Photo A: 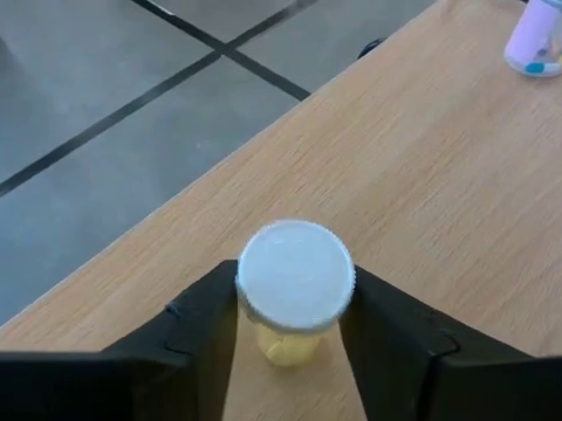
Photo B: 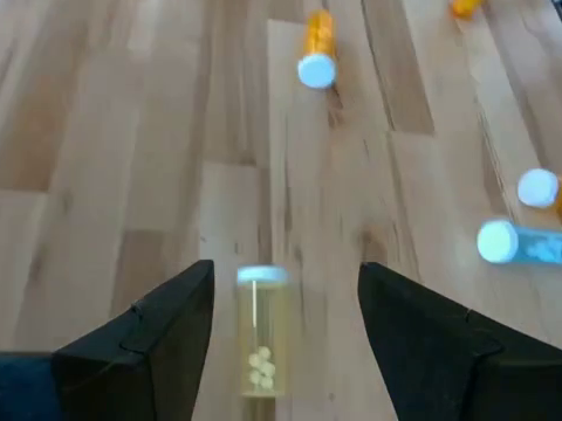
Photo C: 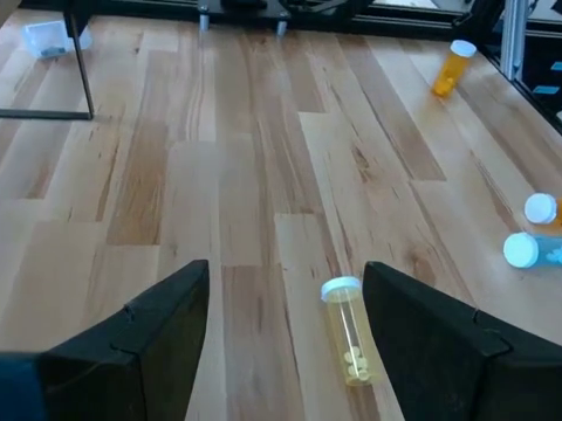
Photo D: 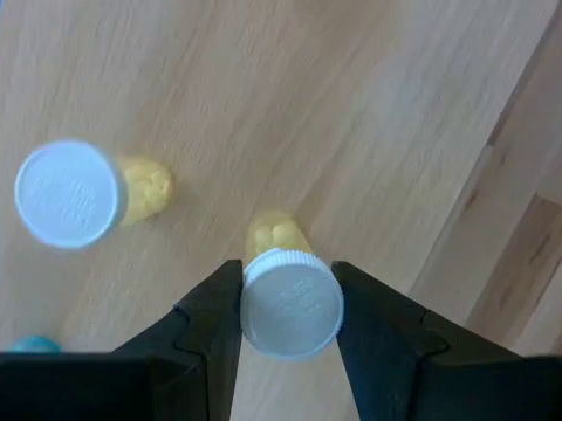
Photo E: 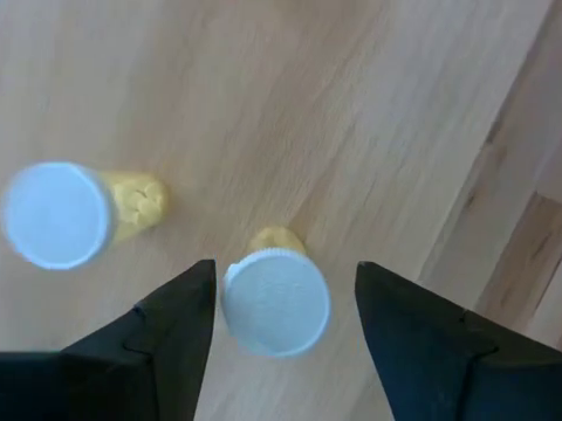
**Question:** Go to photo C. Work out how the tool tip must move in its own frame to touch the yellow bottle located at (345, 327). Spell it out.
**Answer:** five centimetres to the right / ten centimetres down / eleven centimetres forward

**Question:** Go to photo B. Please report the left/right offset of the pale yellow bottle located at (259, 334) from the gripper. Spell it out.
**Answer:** one centimetre to the left

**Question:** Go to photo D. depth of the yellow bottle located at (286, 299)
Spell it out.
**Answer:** nine centimetres

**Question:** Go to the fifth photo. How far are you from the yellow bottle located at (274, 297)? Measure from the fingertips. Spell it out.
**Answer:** two centimetres

